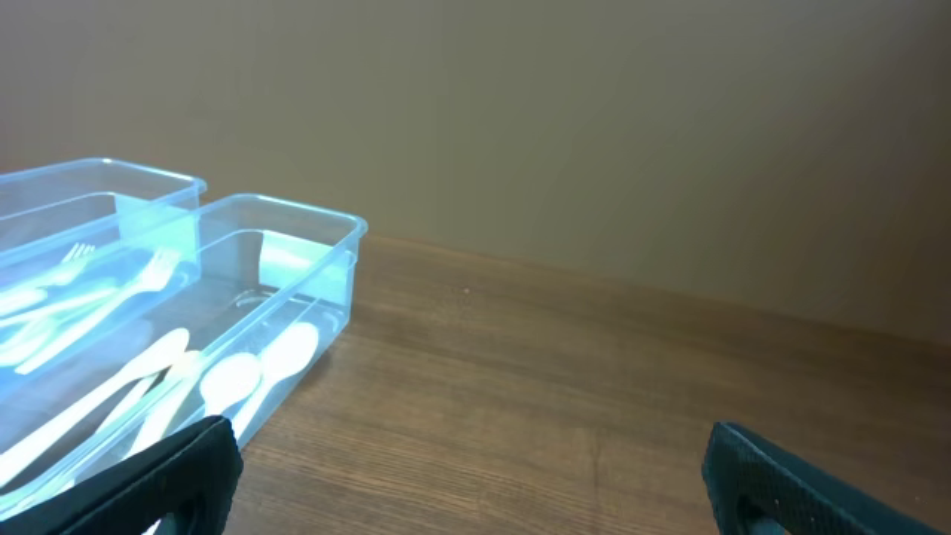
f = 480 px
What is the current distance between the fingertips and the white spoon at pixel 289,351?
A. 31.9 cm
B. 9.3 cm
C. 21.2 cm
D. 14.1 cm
A
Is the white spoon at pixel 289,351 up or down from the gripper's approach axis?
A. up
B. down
B
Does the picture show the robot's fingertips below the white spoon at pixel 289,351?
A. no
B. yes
B
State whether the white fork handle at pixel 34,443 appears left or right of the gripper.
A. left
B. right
A
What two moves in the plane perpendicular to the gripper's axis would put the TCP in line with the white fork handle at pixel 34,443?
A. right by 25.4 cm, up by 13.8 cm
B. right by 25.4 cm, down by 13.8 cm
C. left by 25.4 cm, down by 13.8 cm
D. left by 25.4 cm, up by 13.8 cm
C
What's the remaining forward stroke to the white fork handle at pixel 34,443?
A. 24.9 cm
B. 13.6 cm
B
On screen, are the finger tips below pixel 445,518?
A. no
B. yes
A
